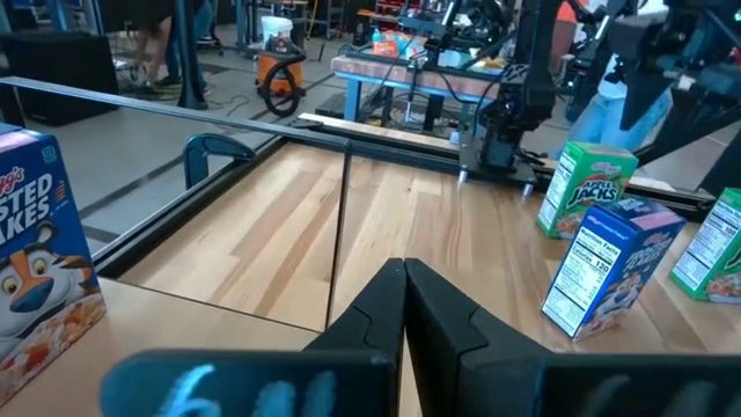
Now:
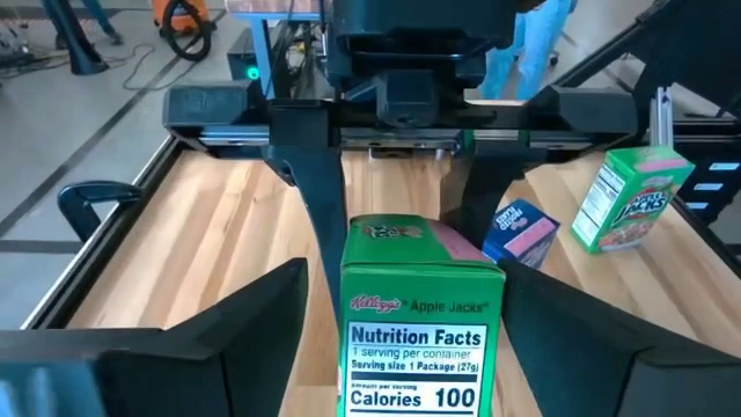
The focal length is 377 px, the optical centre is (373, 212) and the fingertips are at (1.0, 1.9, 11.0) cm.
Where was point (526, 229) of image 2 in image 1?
[650, 214]
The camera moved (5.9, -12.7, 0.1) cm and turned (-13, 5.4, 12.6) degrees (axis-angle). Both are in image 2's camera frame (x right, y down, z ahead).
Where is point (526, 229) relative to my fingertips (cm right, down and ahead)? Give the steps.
Same point in image 1: (650, 214)
Lens distortion: small
Corrected for the turn = (650, 214) rotated by (13, -5.4, -12.6) degrees = (594, 74)
Parallax in y = 74 − 229 = -155 px
Pixels from centre = 74 − 212 = -138 px
Depth = (focal length × move down − pixels from centre × move ahead) ÷ parallax = (377 × (-12.7) − (-138) × 0.1) ÷ (-155) = (-4787.9 − (-13.8)) ÷ (-155) = -4774.1 ÷ (-155) = 30.8 cm
Right of the camera = (x − centre x) × depth ÷ focal length = (526 − 373) × 30.8 ÷ 377 = 12.5 cm
Down from the camera = (y − centre y) × depth ÷ focal length = (229 − 212) × 30.8 ÷ 377 = 1.4 cm
Offset = (right, down, depth) − fingertips = (12.5, 1.4, 30.8) − (1.0, 1.9, 11.0) = (11.5, -0.5, 19.8) cm
If I closed now, would that point be between the fingertips? no
